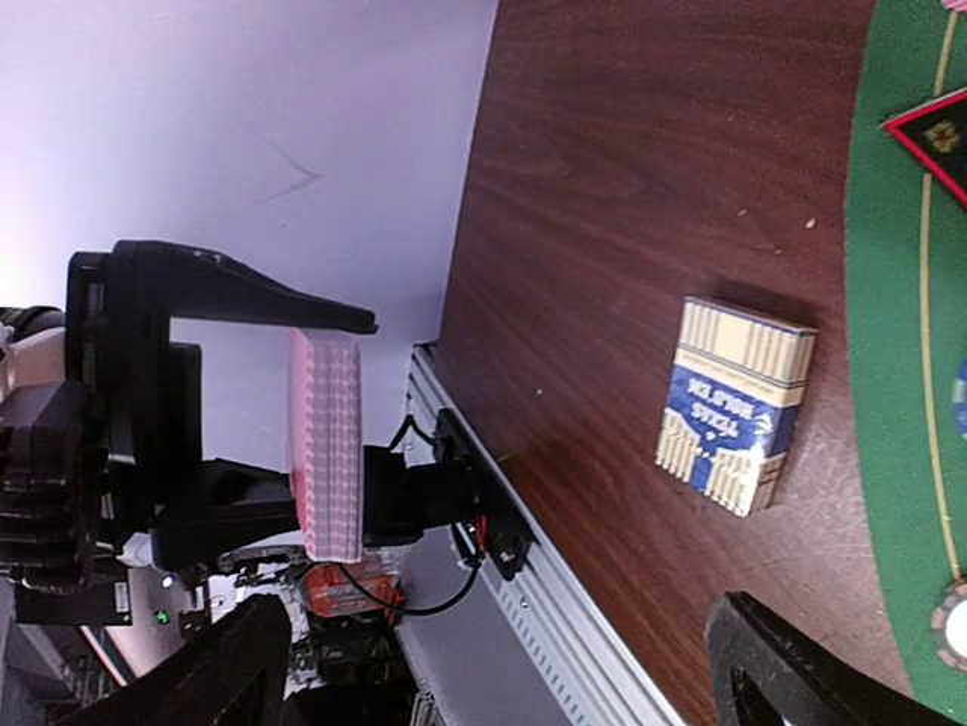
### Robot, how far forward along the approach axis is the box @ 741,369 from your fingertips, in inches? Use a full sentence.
The box @ 741,369 lies ahead of the gripper tips, along the gripper axis, by 5.1 inches.

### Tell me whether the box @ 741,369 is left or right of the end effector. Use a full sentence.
Compared with the jaws, the box @ 741,369 is off to the right.

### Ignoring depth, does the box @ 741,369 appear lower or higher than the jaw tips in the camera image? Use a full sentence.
The box @ 741,369 is higher in the camera image.

